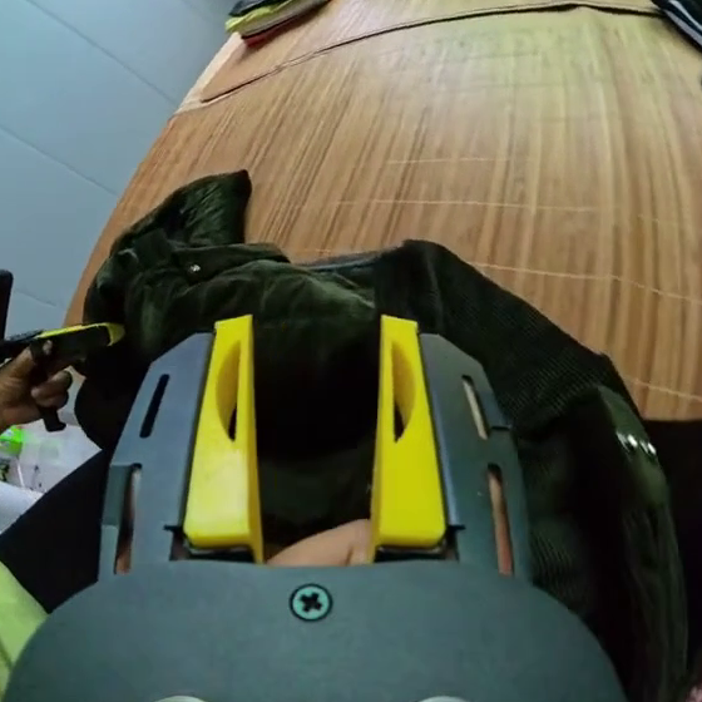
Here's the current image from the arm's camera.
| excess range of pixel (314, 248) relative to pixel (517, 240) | 4 in |
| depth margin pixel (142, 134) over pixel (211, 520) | 39 in |
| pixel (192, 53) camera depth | 42 in |
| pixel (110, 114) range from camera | 37 in |
